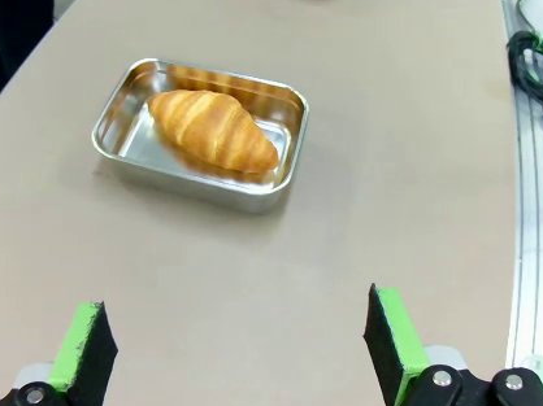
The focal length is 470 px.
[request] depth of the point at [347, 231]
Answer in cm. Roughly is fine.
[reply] Estimated at 44 cm.
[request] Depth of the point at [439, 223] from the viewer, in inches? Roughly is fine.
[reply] It's 18 in away.
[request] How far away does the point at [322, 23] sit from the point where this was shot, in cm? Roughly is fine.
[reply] About 58 cm from the camera.
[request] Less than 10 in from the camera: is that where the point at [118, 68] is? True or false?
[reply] False
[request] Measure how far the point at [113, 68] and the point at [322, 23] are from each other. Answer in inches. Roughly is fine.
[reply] That's roughly 11 in.
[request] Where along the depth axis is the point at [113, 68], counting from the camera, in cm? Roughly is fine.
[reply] That's 51 cm.
